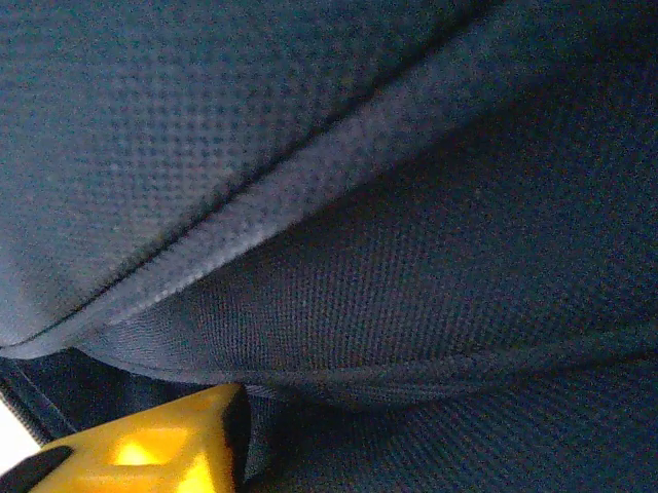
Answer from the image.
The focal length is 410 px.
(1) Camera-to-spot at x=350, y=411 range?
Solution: 0.08 m
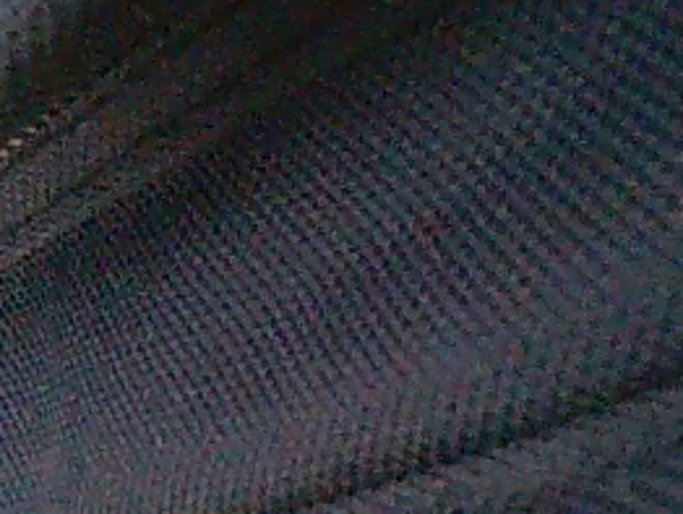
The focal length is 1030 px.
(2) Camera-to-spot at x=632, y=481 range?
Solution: 0.06 m
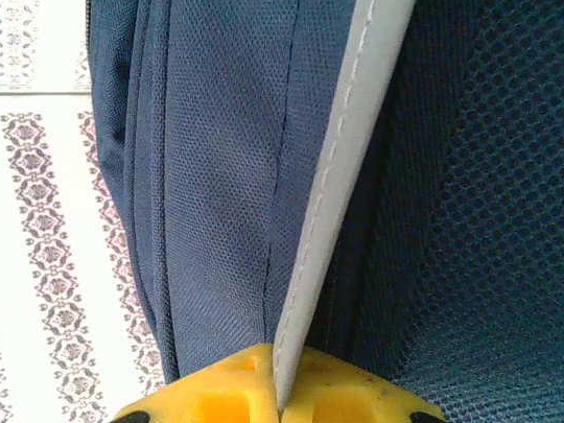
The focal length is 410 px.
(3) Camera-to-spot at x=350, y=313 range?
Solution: 0.09 m
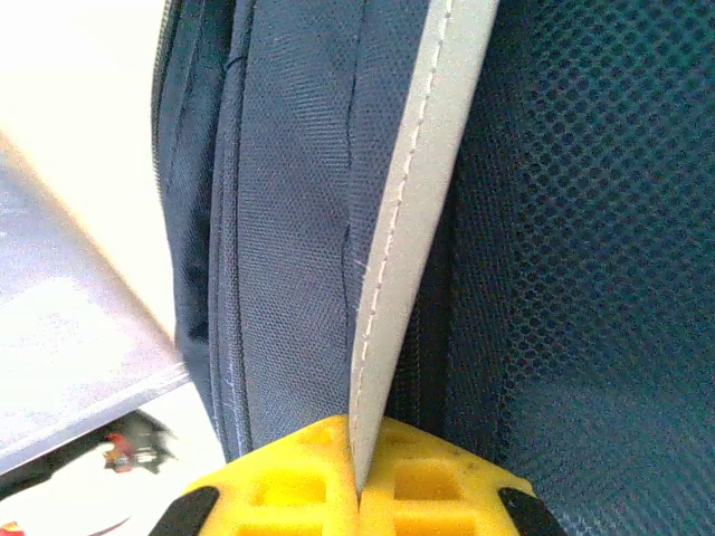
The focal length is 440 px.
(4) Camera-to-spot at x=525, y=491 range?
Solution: 0.06 m
